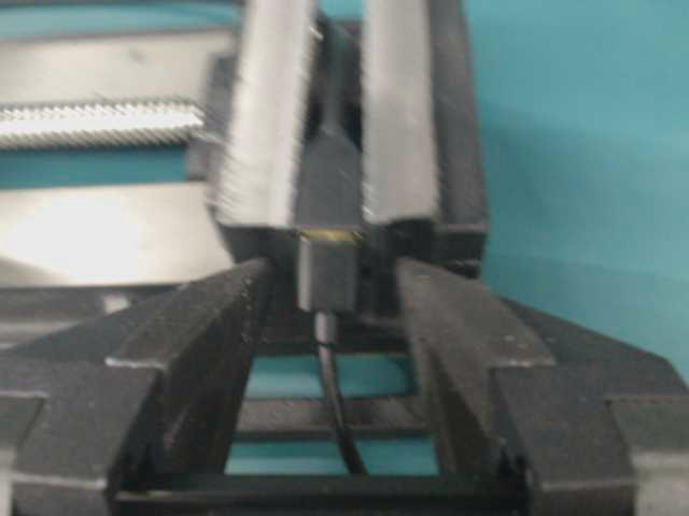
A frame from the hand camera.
> Could you check if the spot at (514, 115) is closer to the camera than 50 cm?
Yes
> Could you check if the spot at (602, 361) is closer to the camera than 20 cm?
Yes
> Could you check if the spot at (687, 334) is closer to the camera than 45 cm?
Yes
